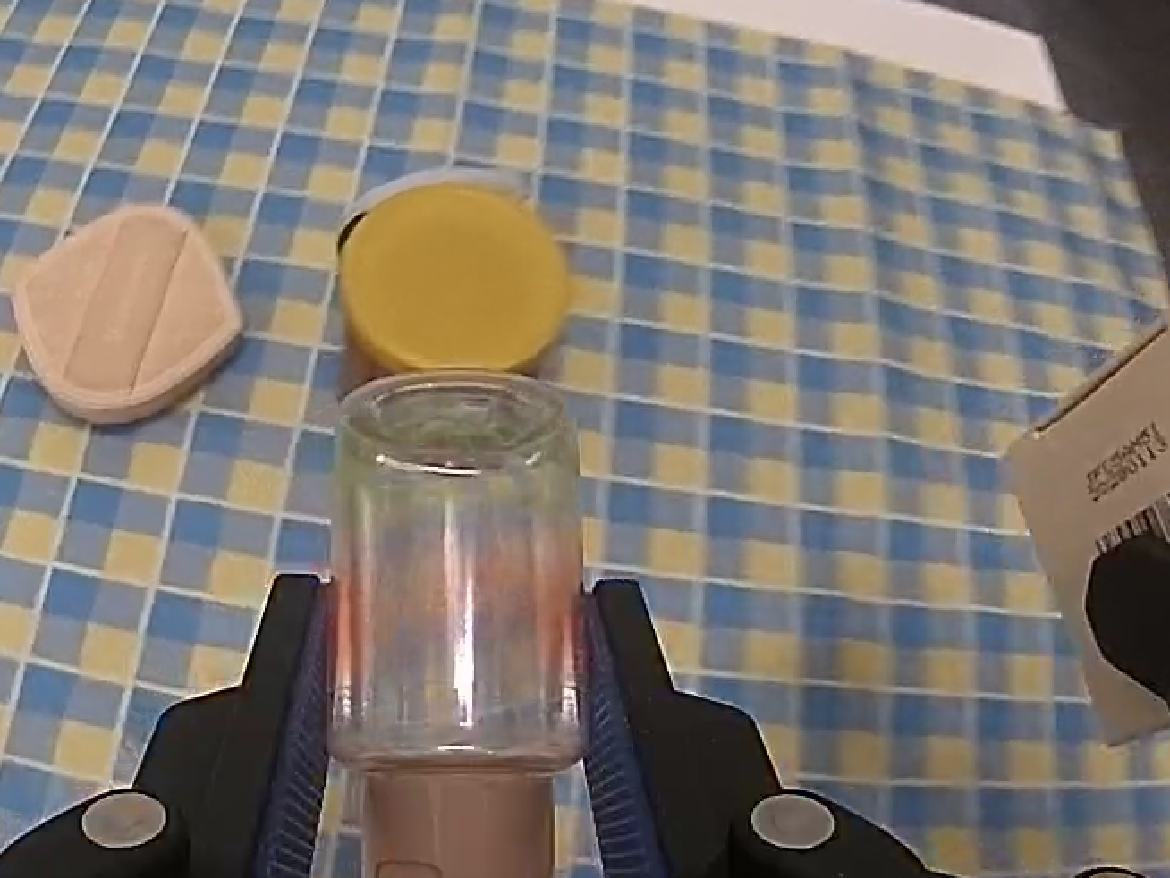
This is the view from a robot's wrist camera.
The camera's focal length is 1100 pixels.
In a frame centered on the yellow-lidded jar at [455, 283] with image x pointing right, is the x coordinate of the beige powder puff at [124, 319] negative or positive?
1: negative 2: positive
1
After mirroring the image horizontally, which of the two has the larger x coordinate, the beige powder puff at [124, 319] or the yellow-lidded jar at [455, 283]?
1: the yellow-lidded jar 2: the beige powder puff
2
